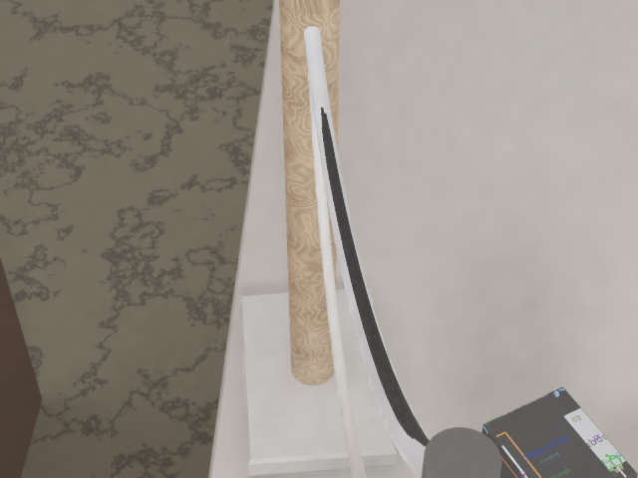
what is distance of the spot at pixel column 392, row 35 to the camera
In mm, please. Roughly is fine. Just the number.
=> 943
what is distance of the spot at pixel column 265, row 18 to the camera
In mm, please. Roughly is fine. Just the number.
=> 2234
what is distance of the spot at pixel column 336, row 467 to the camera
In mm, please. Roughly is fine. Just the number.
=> 638
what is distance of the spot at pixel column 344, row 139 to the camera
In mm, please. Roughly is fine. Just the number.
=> 848
